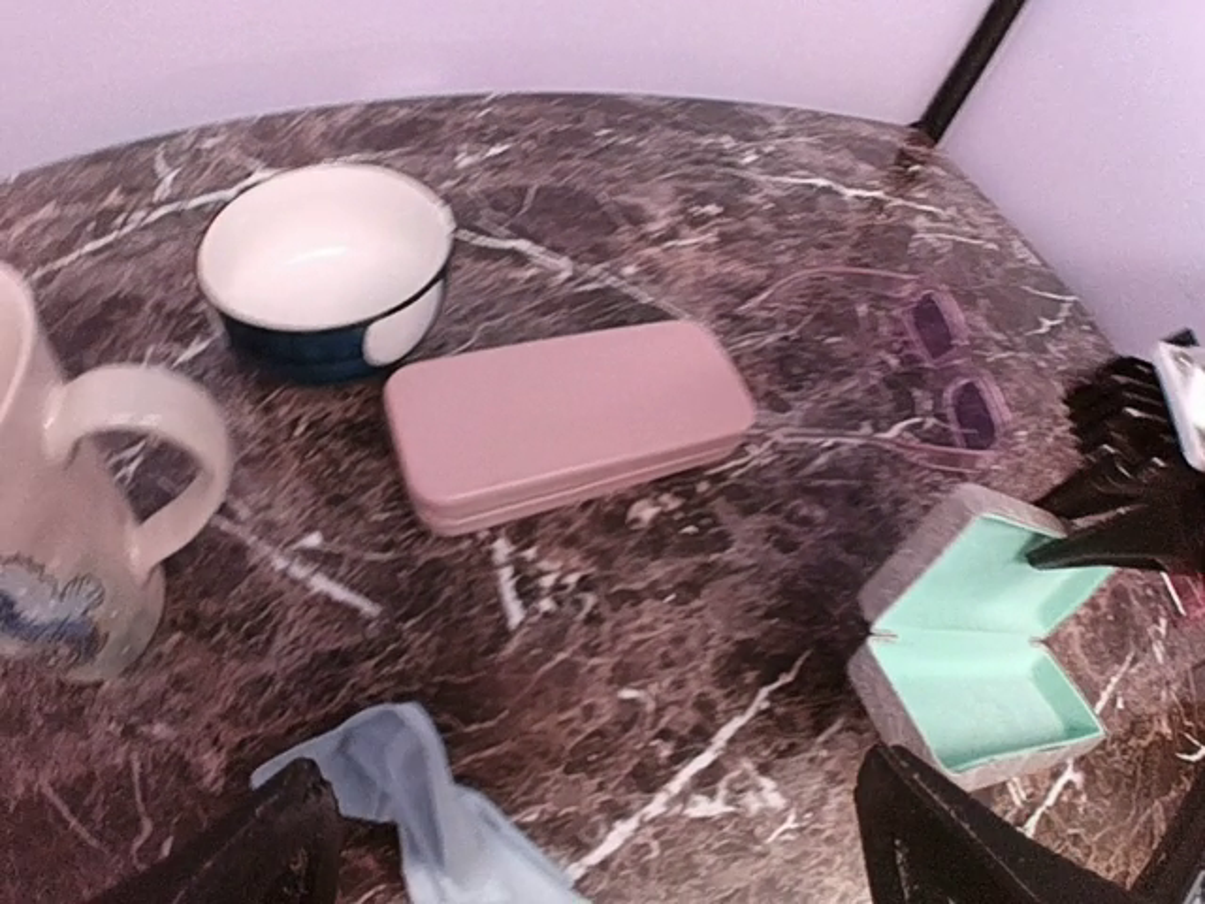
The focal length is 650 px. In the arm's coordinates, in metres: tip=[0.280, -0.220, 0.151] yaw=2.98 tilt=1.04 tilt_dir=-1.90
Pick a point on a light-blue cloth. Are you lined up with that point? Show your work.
Light-blue cloth: pixel (383, 761)
Spot straight below the gripper: (500, 819)
Error right in the image: about -0.041 m
Error up in the image: about 0.016 m
Image right, in the arm's axes = (cos(yaw), sin(yaw)) = (cos(2.98), sin(2.98)) = (-0.987, 0.161)
Image up, in the arm's axes = (-sin(yaw), cos(yaw)) = (-0.161, -0.987)
Move = error right * image right + error up * image up = -0.041 * (-0.987, 0.161) + 0.016 * (-0.161, -0.987) = (0.038, -0.022) m
Goal = tip + move = (0.280, -0.220) + (0.038, -0.022) = (0.318, -0.242) m
Distance to move = sqrt(0.038^2 + (-0.022)^2) = 0.044 m
Lined up (within 0.02 m)? 0.044 >= 0.02, so no
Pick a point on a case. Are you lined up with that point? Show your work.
Case: pixel (955, 677)
Spot straight below the gripper: (500, 819)
Error right in the image: about 0.193 m
Error up in the image: about 0.047 m
Image right, in the arm's axes = (cos(yaw), sin(yaw)) = (cos(2.98), sin(2.98)) = (-0.987, 0.161)
Image up, in the arm's axes = (-sin(yaw), cos(yaw)) = (-0.161, -0.987)
Move = error right * image right + error up * image up = 0.193 * (-0.987, 0.161) + 0.047 * (-0.161, -0.987) = (-0.198, -0.015) m
Goal = tip + move = (0.280, -0.220) + (-0.198, -0.015) = (0.082, -0.235) m
Distance to move = sqrt((-0.198)^2 + (-0.015)^2) = 0.199 m
Lined up (within 0.02 m)? 0.199 >= 0.02, so no
